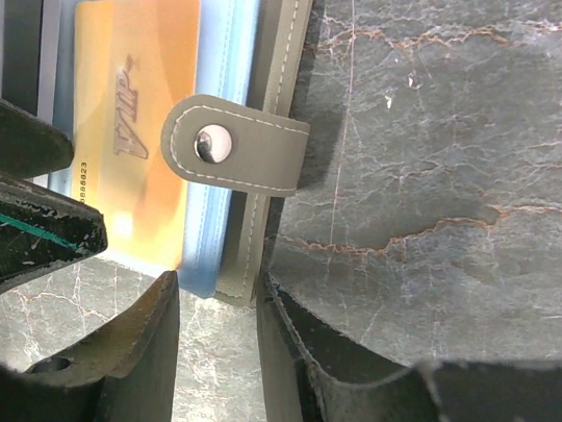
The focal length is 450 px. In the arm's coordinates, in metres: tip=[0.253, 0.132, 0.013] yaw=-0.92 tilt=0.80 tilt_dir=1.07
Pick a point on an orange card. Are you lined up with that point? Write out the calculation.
Orange card: at (134, 33)
Spot straight below the gripper: (217, 279)
Gap right in the picture ≈ -0.027 m
Gap up in the picture ≈ 0.078 m
Picture right, in the arm's axes = (cos(yaw), sin(yaw)) = (cos(-0.92), sin(-0.92)) = (0.606, -0.796)
Picture up, in the arm's axes = (-sin(yaw), cos(yaw)) = (0.796, 0.606)
Move = gap right · picture right + gap up · picture up = -0.027 · (0.606, -0.796) + 0.078 · (0.796, 0.606) = (0.046, 0.069) m
New position = tip + move = (0.253, 0.132) + (0.046, 0.069) = (0.299, 0.201) m
Distance to move = √(0.046² + 0.069²) = 0.083 m
Lined up (within 0.02 m)? 0.083 ≥ 0.02, so no
